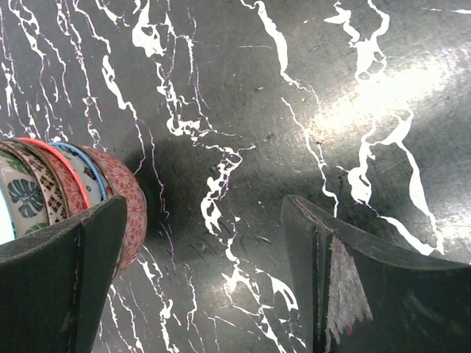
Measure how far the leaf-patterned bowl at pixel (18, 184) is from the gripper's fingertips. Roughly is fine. 93 mm
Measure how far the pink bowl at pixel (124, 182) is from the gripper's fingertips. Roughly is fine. 90 mm
